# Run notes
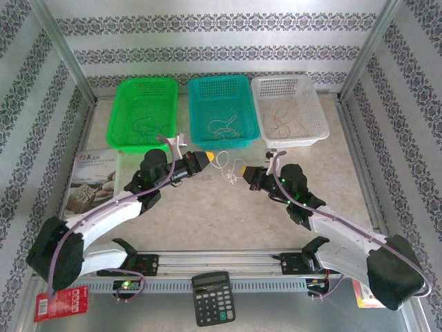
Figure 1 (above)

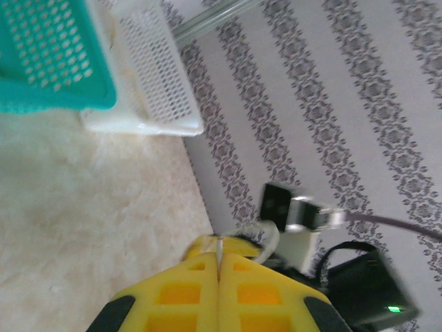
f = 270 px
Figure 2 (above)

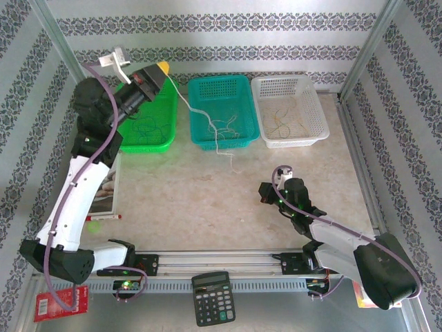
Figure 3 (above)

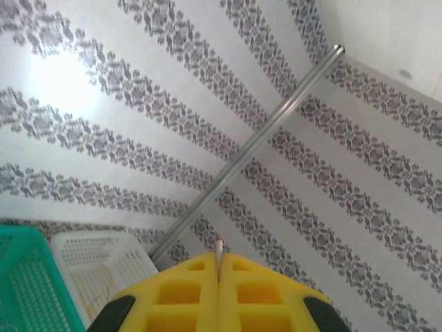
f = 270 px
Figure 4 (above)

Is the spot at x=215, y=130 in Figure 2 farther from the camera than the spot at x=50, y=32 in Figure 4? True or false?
true
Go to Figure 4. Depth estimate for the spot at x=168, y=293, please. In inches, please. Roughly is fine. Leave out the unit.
3
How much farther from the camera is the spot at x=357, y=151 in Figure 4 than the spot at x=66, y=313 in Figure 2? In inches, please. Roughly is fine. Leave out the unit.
19
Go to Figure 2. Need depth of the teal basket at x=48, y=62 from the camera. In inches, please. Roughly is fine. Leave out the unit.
12
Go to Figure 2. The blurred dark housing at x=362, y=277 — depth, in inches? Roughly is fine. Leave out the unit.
10
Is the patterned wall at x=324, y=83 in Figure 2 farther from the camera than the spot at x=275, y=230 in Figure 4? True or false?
false
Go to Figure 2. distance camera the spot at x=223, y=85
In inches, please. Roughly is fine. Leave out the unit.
30
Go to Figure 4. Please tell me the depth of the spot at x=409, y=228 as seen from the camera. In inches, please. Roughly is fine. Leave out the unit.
26
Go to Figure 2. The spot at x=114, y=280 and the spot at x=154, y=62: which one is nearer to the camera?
spot at x=114, y=280
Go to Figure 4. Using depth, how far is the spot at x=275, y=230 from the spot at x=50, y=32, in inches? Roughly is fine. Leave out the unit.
28
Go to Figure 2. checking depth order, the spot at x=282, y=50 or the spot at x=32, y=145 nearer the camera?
spot at x=32, y=145
